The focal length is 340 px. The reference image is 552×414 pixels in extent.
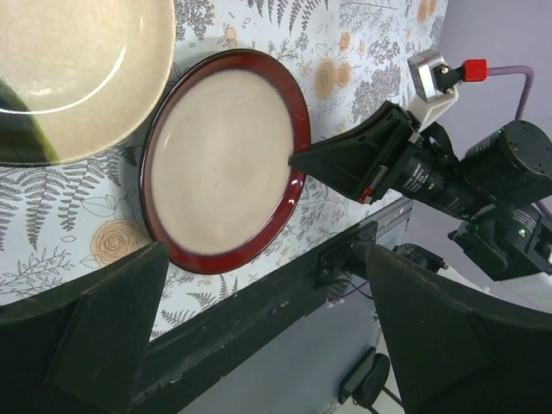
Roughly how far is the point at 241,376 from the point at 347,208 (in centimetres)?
29.8

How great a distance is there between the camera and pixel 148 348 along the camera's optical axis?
12.60 inches

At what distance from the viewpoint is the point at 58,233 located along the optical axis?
0.741ft

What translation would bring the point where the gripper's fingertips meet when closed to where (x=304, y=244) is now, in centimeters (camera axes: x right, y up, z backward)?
(5.1, -3.1, -33.0)

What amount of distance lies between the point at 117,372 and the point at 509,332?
10.2 cm

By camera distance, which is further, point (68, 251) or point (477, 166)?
point (477, 166)

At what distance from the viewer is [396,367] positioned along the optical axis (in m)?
0.114

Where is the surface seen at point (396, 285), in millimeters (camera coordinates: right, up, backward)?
(43, -25, -114)

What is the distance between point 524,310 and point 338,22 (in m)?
0.387

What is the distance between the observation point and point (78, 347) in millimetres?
81

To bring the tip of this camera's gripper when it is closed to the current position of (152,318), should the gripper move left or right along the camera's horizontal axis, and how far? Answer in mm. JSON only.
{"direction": "left", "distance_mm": 44}

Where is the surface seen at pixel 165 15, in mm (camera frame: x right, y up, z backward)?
(-59, 111, -190)

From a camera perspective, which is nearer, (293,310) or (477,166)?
(477,166)

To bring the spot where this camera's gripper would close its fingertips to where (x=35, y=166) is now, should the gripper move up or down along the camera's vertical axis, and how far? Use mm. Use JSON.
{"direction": "up", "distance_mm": 38}

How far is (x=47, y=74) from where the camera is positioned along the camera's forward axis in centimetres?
16.7

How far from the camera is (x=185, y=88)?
25.1 centimetres

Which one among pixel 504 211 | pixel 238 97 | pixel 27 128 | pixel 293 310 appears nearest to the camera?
pixel 27 128

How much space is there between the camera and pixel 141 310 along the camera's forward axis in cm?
11.9

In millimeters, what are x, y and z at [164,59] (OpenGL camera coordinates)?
(-61, 88, -195)

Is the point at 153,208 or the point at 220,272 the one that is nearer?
the point at 153,208

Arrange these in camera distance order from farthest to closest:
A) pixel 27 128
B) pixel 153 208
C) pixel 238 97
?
pixel 238 97, pixel 153 208, pixel 27 128

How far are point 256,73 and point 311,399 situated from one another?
2.231 feet

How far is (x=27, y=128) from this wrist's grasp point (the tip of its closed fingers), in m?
0.126

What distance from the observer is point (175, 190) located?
27.8 centimetres

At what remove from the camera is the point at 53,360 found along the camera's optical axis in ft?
0.235

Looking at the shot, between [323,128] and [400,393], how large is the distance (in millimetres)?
356

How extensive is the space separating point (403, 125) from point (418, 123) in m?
0.016
